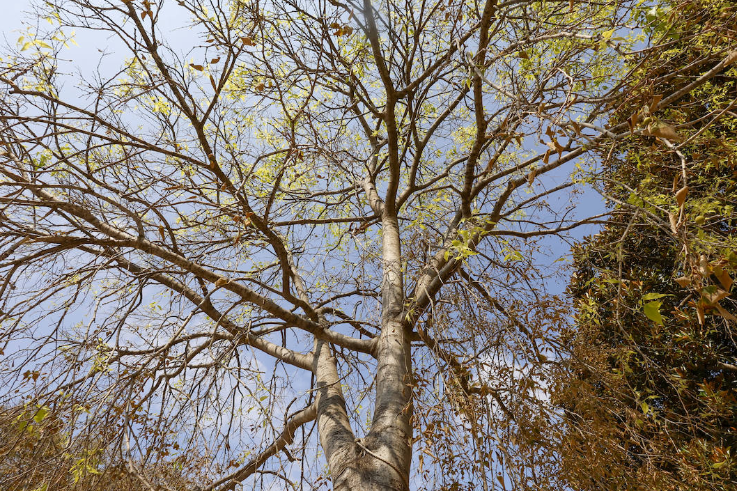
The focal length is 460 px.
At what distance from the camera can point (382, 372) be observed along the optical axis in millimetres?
3539

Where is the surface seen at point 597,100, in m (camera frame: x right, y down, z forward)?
(0.91, -0.58, 1.82)

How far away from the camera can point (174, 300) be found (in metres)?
4.06

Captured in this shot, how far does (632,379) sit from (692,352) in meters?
0.85

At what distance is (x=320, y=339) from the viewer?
14.4 feet

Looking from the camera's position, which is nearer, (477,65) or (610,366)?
(477,65)

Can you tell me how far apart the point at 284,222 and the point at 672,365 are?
462 centimetres

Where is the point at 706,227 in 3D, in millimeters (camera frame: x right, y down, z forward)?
(2012, -106, 2695)

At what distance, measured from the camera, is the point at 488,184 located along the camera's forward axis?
4.77 m

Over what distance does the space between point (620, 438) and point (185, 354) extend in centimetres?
390

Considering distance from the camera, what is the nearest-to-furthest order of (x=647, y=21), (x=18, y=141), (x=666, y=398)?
(x=647, y=21)
(x=18, y=141)
(x=666, y=398)

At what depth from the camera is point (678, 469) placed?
3964 mm

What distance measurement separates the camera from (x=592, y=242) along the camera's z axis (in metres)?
4.56

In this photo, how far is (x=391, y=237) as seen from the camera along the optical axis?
4754 millimetres

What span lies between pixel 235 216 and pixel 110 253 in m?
1.01

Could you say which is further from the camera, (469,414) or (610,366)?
(610,366)

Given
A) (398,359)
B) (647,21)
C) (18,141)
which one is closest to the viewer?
(647,21)

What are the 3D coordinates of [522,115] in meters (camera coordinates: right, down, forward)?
(0.89, -0.75, 2.65)

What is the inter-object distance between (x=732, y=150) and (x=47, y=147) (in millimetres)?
4048

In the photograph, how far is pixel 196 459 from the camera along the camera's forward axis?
3.84 m

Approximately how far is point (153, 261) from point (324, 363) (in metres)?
1.73

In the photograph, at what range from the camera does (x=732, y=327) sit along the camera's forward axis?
4058 mm

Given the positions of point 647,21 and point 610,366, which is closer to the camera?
point 647,21
